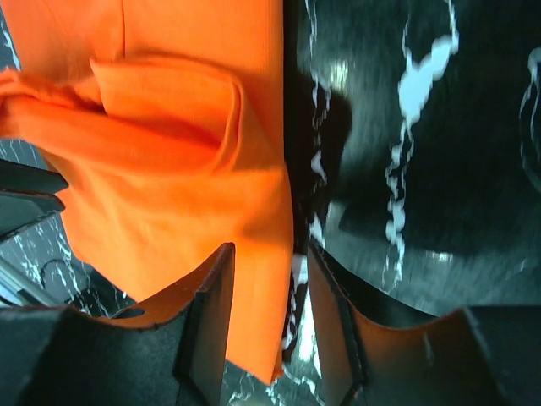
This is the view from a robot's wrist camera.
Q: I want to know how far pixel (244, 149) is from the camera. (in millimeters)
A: Pixel (244, 149) sits about 130 mm away.
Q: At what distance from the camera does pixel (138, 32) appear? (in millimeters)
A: 152 mm from the camera.
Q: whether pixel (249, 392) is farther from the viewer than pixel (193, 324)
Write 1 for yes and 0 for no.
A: 1
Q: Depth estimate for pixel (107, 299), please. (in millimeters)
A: Approximately 366 mm.
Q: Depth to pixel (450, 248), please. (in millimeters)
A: About 132 mm.
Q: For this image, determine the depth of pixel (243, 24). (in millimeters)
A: It's 127 mm away.
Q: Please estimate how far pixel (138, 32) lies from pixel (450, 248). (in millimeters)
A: About 167 mm, straight-line.
